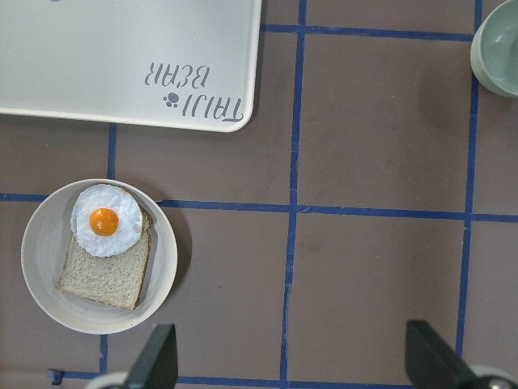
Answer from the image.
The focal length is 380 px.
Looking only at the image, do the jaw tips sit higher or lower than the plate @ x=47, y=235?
The jaw tips are lower in the image.
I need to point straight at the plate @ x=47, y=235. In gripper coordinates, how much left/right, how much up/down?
The gripper should go 29.2 centimetres left and 3.2 centimetres down.
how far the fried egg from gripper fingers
37.4 centimetres from the fingertips.
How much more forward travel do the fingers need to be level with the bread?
31.9 centimetres from the fingertips.
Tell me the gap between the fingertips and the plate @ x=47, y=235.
I estimate 44.1 centimetres.
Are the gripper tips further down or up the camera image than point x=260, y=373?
The gripper tips are further up in the camera image.
